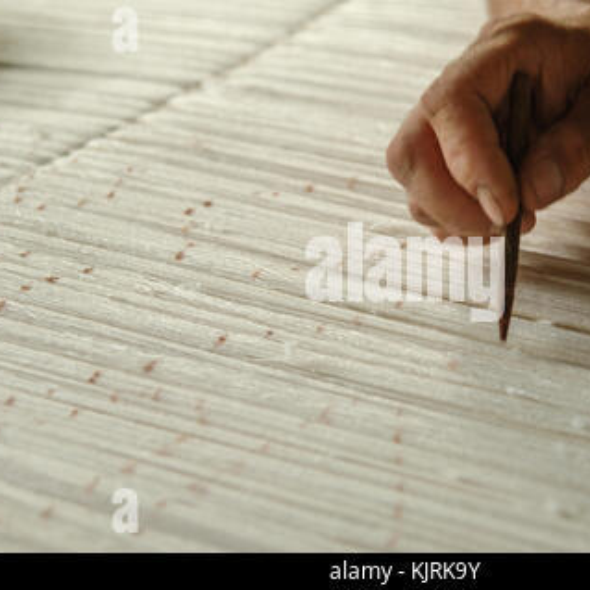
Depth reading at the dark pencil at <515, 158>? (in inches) 20 inches
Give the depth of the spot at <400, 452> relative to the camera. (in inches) 17 inches
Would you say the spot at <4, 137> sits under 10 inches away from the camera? nope
